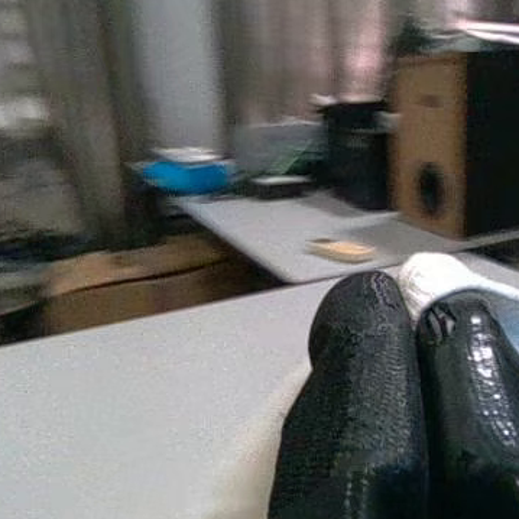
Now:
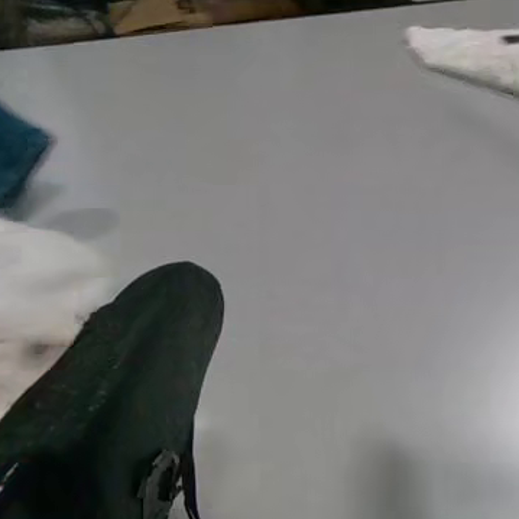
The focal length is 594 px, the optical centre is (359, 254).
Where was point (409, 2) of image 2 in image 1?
[296, 282]
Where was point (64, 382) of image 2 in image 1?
on the gripper
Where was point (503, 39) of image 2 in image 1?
hidden
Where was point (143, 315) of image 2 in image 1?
on the gripper
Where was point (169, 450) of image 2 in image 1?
on the gripper
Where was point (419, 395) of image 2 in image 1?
out of view
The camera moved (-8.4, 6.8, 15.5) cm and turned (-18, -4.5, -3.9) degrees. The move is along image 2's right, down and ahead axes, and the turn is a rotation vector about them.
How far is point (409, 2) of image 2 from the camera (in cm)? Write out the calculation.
Same point in image 1: (296, 282)
Lens distortion: small
With the camera's turn undone = (296, 282) rotated by (18, 4.5, 3.9) degrees = (347, 89)
Parallax in y = 89 − 2 = 87 px
Pixels from centre = 89 − 254 = -165 px
Depth = (focal length × move down − pixels from centre × move ahead) / parallax = (594 × 6.8 − (-165) × 15.5) / 87 = (4039.2 − (-2557.5)) / 87 = 6596.7 / 87 = 75.8 cm
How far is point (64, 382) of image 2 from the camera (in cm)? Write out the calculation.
Same point in image 1: it moves with the camera, so can't triangulate
Depth ≈ 6.5 cm
